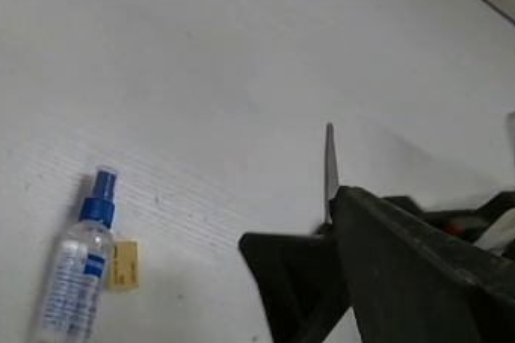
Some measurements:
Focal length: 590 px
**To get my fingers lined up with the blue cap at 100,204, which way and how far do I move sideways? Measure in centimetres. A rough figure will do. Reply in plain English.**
The horizontal offset in the image from the tool tip to the blue cap at 100,204 is 5cm to the left.

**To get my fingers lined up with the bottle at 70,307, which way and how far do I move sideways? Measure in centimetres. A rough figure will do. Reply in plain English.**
The horizontal offset in the image from the tool tip to the bottle at 70,307 is 6cm to the left.

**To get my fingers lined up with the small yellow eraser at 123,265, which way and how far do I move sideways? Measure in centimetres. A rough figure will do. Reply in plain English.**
The horizontal offset in the image from the tool tip to the small yellow eraser at 123,265 is 3cm to the left.

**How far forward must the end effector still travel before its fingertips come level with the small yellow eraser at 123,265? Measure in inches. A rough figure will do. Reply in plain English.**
The forward offset of the small yellow eraser at 123,265 from the gripper's fingertips along the gripper's pointing direction is 4in.

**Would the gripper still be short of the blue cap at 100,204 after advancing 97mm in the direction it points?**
yes

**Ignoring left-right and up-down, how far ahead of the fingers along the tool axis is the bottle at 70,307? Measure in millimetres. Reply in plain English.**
In the pointing direction, the distance still to close between the jaws and the bottle at 70,307 is 65mm.

